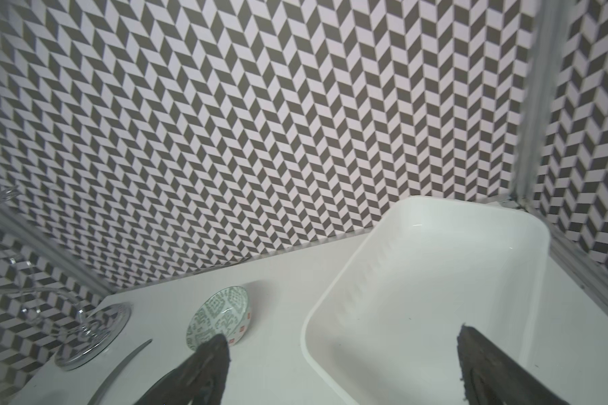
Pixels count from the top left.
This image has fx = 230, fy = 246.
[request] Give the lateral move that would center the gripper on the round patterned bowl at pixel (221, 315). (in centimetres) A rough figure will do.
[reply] Left: 21 cm.
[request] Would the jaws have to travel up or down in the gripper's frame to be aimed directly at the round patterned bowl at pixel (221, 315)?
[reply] Down.
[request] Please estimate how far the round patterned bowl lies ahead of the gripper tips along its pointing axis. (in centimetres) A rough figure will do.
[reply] 25 cm.
